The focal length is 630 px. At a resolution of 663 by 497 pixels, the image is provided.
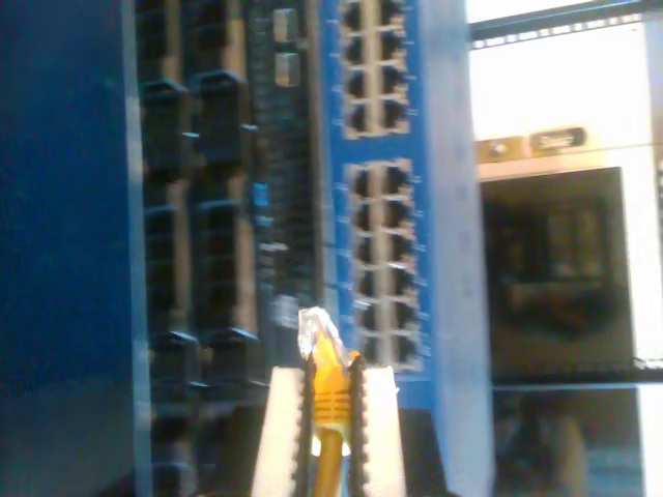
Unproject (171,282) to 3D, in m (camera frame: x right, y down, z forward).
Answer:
(-0.073, 0.016, 0.274)

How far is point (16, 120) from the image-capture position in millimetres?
328

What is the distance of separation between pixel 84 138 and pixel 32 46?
62 mm

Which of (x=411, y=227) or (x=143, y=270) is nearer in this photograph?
(x=411, y=227)

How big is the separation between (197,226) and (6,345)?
0.449 ft

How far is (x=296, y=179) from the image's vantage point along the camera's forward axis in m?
0.259

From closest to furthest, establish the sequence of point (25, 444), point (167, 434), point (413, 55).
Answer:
1. point (413, 55)
2. point (167, 434)
3. point (25, 444)

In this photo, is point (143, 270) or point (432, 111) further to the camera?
point (143, 270)

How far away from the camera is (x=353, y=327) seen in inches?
10.35

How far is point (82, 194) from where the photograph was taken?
30.8cm

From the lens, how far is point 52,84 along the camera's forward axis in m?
0.321

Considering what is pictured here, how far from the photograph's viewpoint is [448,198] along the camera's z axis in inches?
11.23

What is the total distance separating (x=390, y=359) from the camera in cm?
25.9

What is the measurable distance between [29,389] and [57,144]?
125mm

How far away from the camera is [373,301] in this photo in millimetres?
261

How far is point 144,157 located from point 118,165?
22 millimetres

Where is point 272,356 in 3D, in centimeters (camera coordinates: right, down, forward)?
(-2.7, 4.6, 26.1)

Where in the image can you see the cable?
(328, 388)
